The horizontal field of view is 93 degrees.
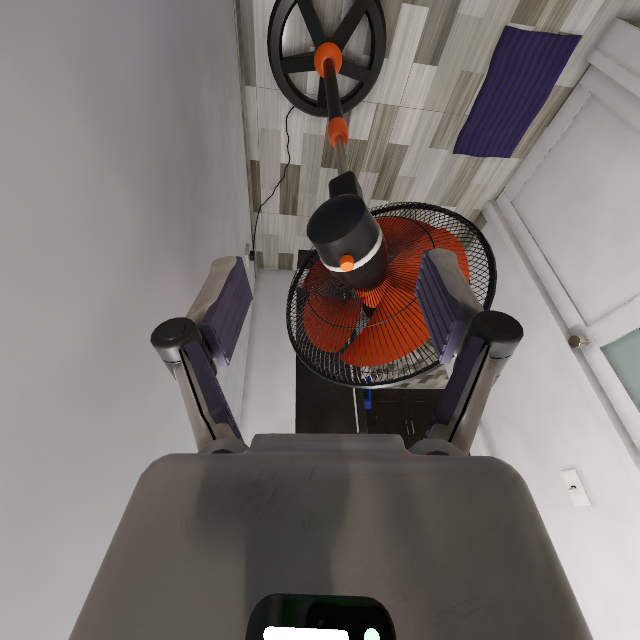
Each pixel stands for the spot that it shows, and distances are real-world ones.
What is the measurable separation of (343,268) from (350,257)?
0.020 meters

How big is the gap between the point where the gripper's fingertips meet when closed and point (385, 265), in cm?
42.5

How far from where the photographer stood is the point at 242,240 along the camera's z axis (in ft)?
4.430

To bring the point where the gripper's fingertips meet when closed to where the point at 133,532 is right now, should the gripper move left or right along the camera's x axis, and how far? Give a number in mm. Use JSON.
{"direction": "left", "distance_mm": 35}

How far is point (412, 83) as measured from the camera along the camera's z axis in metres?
1.212

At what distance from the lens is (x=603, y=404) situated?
1053 millimetres

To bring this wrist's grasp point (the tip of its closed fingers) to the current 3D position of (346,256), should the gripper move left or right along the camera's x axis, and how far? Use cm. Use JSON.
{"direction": "right", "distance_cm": 3.6}

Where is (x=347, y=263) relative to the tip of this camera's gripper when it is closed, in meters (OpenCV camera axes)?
(0.037, -0.070, 0.322)

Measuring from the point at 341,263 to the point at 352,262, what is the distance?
0.055 ft

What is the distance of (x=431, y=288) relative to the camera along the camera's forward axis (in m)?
0.120

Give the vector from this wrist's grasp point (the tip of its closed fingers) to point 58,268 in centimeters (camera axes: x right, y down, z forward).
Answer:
(-22.6, -2.7, 11.8)

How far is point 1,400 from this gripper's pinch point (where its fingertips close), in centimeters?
24.6

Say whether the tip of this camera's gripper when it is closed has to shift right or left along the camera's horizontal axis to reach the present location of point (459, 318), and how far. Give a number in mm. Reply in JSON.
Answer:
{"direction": "right", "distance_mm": 40}

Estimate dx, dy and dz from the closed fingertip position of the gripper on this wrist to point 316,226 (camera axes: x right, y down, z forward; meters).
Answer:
(-0.011, -0.130, 0.335)

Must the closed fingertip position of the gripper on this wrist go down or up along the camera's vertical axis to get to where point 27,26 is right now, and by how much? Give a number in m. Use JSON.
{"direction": "up", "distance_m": 0.194}

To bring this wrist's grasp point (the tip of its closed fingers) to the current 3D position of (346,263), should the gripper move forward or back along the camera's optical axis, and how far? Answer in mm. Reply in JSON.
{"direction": "forward", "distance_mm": 322}

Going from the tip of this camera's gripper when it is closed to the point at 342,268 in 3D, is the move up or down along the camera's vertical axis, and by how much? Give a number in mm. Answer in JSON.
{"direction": "up", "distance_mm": 64}

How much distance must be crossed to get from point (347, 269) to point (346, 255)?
22mm

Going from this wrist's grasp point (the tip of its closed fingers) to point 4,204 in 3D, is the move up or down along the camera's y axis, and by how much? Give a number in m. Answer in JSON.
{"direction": "up", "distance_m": 0.062}

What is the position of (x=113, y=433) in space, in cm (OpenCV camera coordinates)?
(-24.0, 13.2, 34.9)
